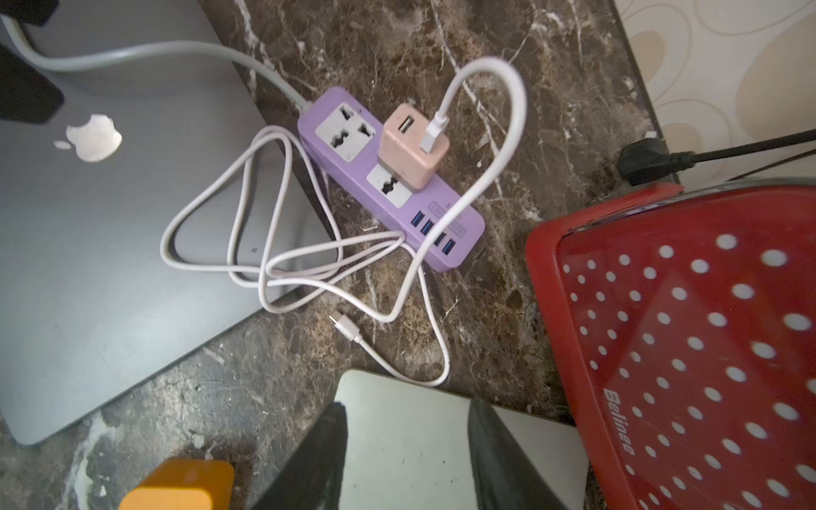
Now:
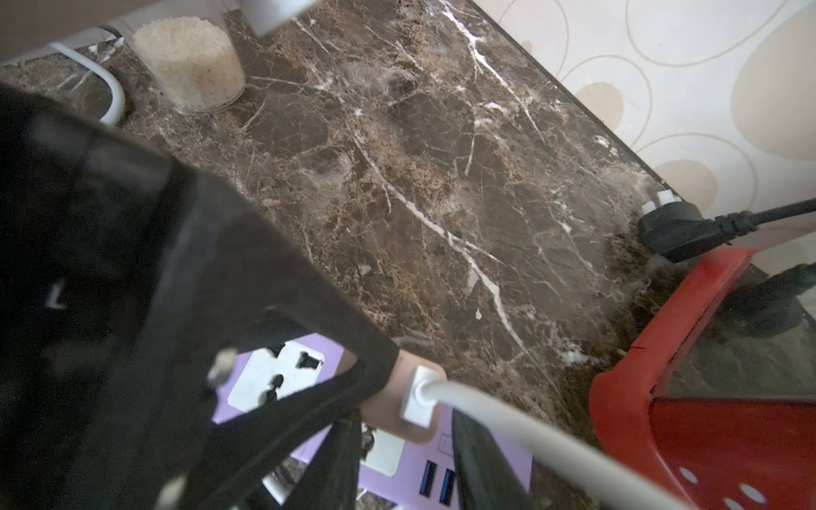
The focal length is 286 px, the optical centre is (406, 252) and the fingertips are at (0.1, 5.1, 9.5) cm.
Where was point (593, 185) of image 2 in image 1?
[603, 114]
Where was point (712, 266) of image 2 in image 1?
[653, 188]
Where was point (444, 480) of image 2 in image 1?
[426, 223]
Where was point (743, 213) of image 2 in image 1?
[688, 153]
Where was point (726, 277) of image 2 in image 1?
[656, 195]
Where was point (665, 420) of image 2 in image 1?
[569, 242]
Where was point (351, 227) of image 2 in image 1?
[409, 68]
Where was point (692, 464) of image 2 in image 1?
[572, 261]
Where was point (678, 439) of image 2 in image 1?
[572, 250]
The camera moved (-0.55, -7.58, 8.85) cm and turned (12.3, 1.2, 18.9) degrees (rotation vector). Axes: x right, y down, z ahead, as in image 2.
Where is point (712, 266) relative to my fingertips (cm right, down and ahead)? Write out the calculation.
In image 1: (653, 188)
Lens distortion: small
Corrected for the turn = (653, 188) rotated by (-12.3, -1.2, -18.9) degrees = (609, 180)
Disparity in x = 609 − 712 = -103 px
Pixels from centre = 609 − 406 = 203 px
Depth = (focal length × move right − pixels from centre × move ahead) ÷ disparity = (286 × (-0.55) − 203 × 8.85) ÷ (-103) = (-157.3 − 1796.55) ÷ (-103) = -1953.85 ÷ (-103) = 19.0 cm
Right of the camera = (x − centre x) × depth ÷ focal length = (712 − 406) × 19.0 ÷ 286 = 20.3 cm
Down from the camera = (y − centre y) × depth ÷ focal length = (266 − 252) × 19.0 ÷ 286 = 0.9 cm
Offset = (right, down, depth) − fingertips = (20.3, 0.9, 19.0) − (0.1, 5.1, 9.5) = (20.2, -4.2, 9.5) cm
Is that point where the fingertips would close? no
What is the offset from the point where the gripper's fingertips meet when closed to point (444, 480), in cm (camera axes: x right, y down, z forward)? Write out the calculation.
In image 1: (426, 223)
Lens distortion: small, but non-square pixels can throw off triangulation
Estimated depth ≈ 13.1 cm
Right of the camera ≈ 1.7 cm
Down from the camera ≈ 9.7 cm
Offset = (right, down, depth) − fingertips = (1.7, 9.7, 13.1) − (0.1, 5.1, 9.5) = (1.6, 4.6, 3.6) cm
Is that point where the fingertips would close? no
